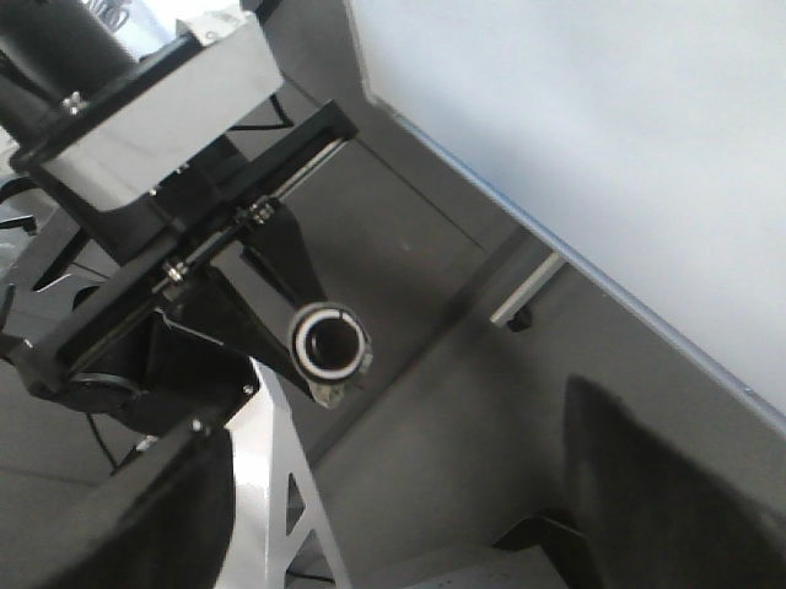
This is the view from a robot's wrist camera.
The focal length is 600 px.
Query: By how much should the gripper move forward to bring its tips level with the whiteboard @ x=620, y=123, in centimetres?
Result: Around 29cm forward.
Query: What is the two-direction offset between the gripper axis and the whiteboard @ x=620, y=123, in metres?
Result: Move the gripper 0.14m right and 0.03m up.
